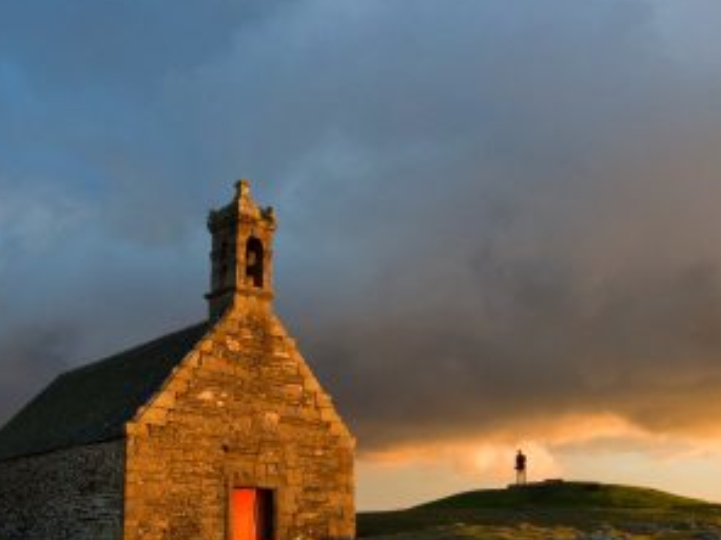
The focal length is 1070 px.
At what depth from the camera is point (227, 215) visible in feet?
137

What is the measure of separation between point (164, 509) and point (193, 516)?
49.6 inches

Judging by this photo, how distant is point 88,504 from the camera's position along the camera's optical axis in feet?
122

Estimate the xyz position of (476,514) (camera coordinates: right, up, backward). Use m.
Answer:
(6.37, -13.58, -58.55)

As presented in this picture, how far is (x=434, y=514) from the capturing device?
6213 centimetres

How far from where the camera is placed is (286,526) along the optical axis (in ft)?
129

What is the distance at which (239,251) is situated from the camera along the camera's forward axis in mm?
40777

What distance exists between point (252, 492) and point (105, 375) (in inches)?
441

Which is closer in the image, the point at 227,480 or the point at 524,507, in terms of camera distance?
the point at 227,480

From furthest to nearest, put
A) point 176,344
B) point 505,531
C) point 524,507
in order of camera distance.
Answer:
point 524,507
point 176,344
point 505,531

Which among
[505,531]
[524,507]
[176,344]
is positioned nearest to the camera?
[505,531]

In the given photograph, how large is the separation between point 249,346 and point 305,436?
4122mm

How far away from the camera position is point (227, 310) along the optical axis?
40063 mm

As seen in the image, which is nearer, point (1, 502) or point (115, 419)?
point (115, 419)

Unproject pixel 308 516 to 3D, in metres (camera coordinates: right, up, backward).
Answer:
(-2.01, -9.45, -40.08)

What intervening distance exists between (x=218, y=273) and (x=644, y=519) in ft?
84.2

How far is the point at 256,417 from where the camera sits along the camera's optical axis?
3935cm

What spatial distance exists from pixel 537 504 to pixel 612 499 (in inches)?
175

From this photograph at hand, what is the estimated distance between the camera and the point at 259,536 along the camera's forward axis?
3878cm

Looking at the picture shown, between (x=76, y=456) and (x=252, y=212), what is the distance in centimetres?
1141

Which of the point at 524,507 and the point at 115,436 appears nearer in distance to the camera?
the point at 115,436

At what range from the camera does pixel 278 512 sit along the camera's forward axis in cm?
3912

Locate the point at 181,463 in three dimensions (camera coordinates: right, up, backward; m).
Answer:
(-6.26, -6.78, -36.67)
